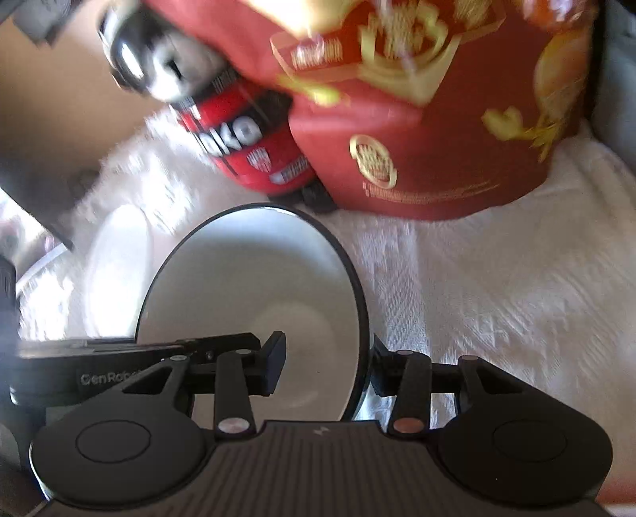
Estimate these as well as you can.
As far as I can tell, the white textured cloth @ (497, 302) is 17.5 centimetres from the camera.
From the lens, the point at (546, 373) is about 14.1 centimetres away.
In camera coordinates, the point at (258, 32) has a depth of 9.8 centimetres.
The point at (359, 82) is at a depth of 11.3 centimetres.
The distance from the camera to the point at (536, 188) is 18.6 centimetres.
The distance between the lens and the point at (574, 279) is 15.2 centimetres.
